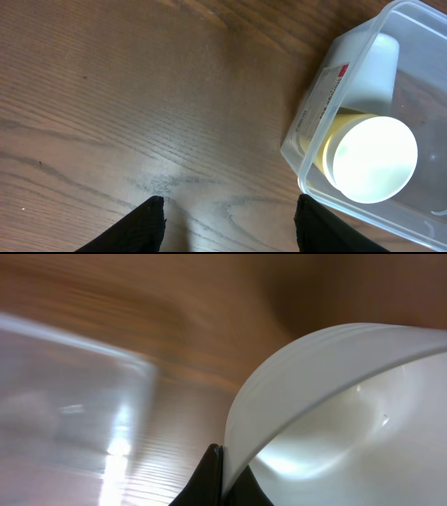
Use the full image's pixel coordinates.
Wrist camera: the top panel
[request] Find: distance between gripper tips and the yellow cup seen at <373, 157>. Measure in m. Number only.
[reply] 0.165
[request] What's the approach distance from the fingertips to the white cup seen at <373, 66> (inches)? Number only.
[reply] 5.8
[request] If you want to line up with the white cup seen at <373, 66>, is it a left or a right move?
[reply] right
